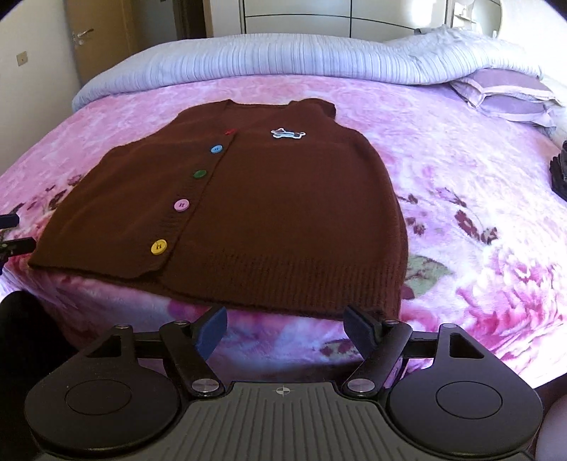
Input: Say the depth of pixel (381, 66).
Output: 68.7 cm or so.
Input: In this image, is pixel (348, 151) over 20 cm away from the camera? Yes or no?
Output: yes
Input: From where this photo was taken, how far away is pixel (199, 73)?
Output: The camera is 74.4 cm from pixel (199, 73).
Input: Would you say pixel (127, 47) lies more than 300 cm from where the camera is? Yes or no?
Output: no
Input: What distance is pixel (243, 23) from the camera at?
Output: Estimated at 132.4 cm.
